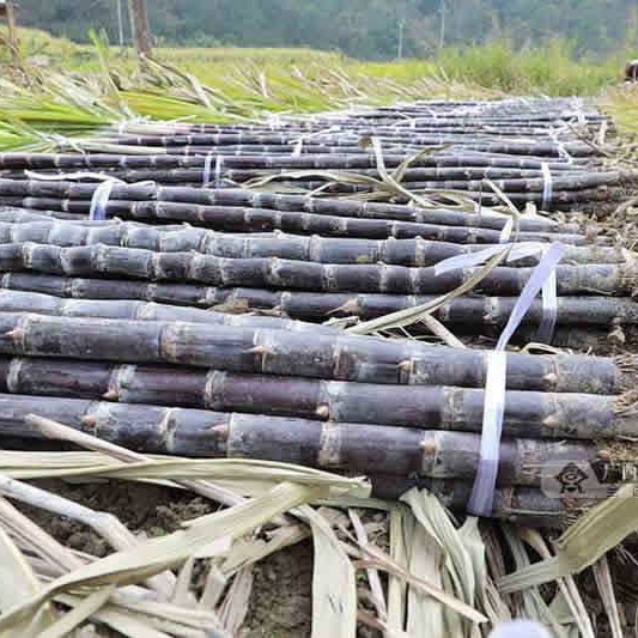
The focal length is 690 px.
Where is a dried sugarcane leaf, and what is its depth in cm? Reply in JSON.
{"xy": [427, 305], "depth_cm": 82.7}
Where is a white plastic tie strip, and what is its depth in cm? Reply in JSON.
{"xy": [497, 388], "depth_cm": 67.5}
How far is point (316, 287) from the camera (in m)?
0.943
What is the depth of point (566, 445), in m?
0.656
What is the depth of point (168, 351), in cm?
70.8
